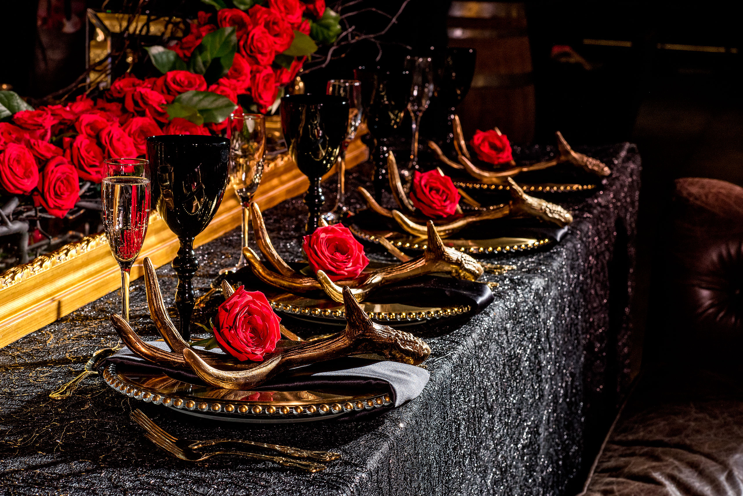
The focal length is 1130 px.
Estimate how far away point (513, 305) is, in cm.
163.8
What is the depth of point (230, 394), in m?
1.19
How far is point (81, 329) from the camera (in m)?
1.48
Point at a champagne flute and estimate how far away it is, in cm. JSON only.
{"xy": [126, 214], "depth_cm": 132.2}
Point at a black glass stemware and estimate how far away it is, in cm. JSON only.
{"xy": [187, 200], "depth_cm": 132.8}
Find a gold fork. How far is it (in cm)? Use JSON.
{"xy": [211, 443], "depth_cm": 115.0}
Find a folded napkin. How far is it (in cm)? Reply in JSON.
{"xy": [307, 376], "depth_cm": 122.0}
